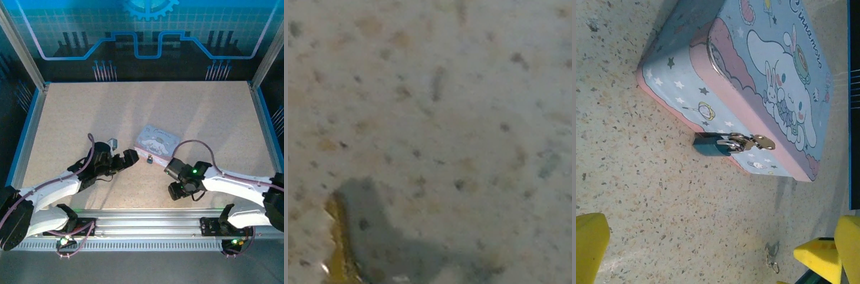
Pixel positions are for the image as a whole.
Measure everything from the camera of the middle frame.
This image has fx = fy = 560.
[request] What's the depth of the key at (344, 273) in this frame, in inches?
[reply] About 4.4 in from the camera.
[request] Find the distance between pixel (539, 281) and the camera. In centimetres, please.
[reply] I'd estimate 11.9 cm.
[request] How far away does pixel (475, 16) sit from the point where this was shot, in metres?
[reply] Its depth is about 0.103 m.
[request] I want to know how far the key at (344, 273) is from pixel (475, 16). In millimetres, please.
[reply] 55 mm or so.
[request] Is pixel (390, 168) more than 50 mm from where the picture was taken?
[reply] yes
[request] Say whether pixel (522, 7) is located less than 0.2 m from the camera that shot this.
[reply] yes
